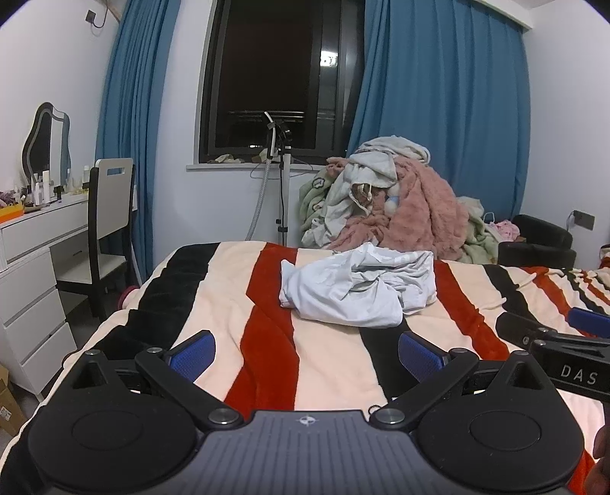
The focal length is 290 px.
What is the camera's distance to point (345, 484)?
42 millimetres

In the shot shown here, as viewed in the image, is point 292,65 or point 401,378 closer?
point 401,378

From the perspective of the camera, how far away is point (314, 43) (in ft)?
4.863

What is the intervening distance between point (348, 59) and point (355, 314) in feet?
5.983

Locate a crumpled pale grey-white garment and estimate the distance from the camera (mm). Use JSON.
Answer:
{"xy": [355, 288], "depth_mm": 510}

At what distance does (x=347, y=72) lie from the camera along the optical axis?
1554 millimetres

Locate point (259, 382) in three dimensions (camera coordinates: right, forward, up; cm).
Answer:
(-5.1, 29.5, -12.5)

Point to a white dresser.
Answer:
(34, 267)

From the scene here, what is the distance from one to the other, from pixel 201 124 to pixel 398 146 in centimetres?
120.8

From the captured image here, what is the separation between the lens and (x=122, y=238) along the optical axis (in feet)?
4.181

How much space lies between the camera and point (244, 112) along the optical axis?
1.619m

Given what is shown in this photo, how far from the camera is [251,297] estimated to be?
461mm

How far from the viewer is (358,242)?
1.281 metres

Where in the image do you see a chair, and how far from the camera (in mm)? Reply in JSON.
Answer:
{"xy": [111, 229], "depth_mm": 1070}

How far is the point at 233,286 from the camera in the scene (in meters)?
0.486

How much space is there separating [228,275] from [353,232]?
0.871m

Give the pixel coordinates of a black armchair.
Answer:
(541, 244)

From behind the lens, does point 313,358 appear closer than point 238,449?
No

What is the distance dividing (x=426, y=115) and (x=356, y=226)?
0.973m

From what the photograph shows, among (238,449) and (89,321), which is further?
(89,321)

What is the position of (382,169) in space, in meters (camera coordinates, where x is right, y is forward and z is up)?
(0.357, 1.247, 0.455)

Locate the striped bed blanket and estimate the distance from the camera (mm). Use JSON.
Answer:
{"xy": [267, 343], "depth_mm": 358}

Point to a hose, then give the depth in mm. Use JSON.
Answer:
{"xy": [261, 195], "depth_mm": 1462}
